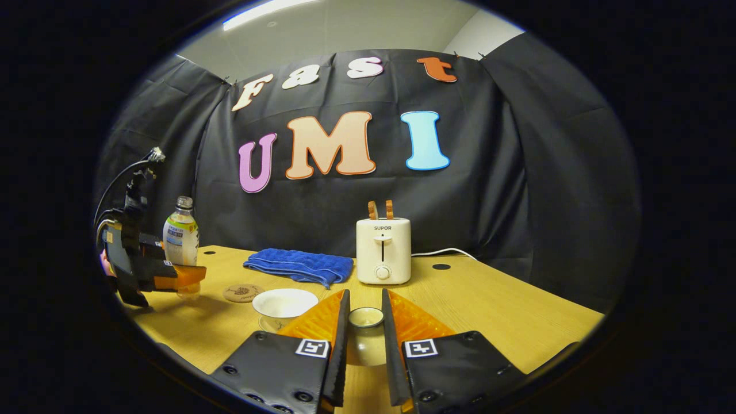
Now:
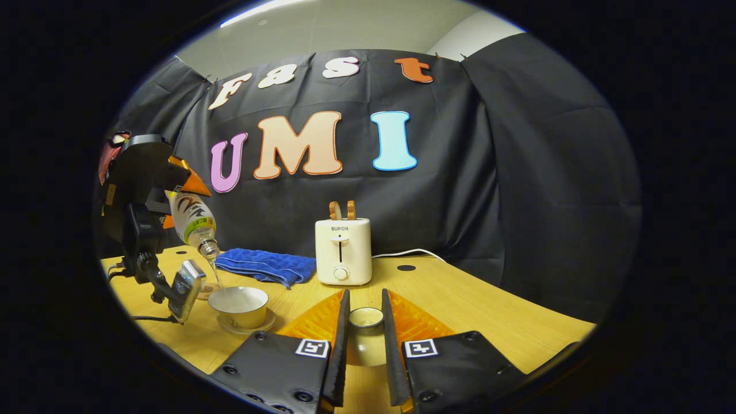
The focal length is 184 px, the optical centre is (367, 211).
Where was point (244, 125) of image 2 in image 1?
[273, 125]
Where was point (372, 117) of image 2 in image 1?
[402, 117]
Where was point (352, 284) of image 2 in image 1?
[392, 283]
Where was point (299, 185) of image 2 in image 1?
[333, 185]
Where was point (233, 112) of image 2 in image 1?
[259, 113]
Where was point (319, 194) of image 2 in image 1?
[353, 194]
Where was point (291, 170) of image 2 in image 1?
[324, 170]
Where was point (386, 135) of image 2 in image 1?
[417, 135]
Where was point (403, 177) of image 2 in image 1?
[436, 176]
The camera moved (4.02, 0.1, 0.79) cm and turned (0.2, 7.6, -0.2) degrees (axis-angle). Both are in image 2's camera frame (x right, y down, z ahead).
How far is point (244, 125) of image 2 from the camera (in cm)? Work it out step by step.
Same point in image 1: (273, 125)
Lens distortion: too large to triangulate
Estimated depth ≈ 67.5 cm
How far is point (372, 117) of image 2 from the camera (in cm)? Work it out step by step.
Same point in image 1: (402, 117)
Lens distortion: too large to triangulate
Estimated depth ≈ 68.9 cm
